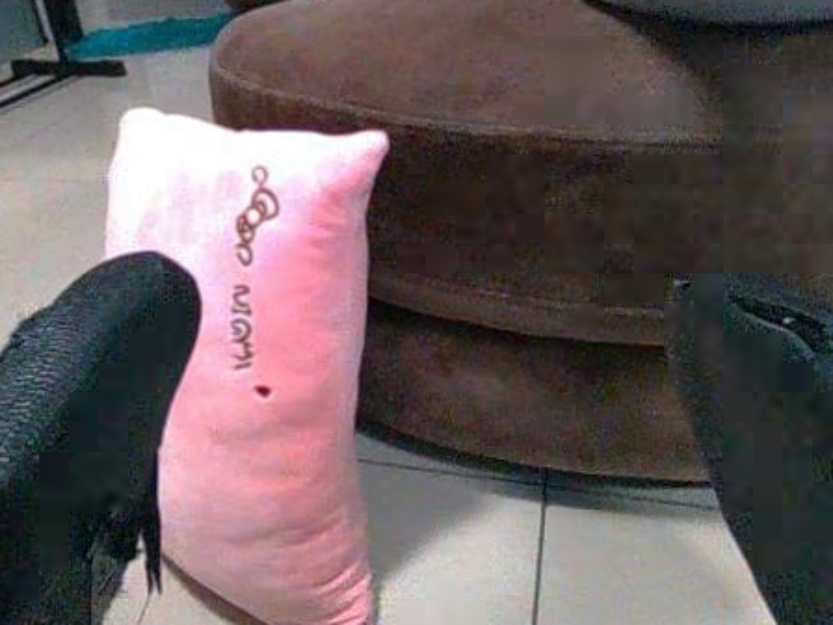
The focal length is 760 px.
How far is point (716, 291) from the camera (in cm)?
8.9
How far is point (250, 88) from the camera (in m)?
0.590
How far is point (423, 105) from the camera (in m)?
0.489
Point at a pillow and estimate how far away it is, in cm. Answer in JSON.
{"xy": [261, 211], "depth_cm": 47.7}
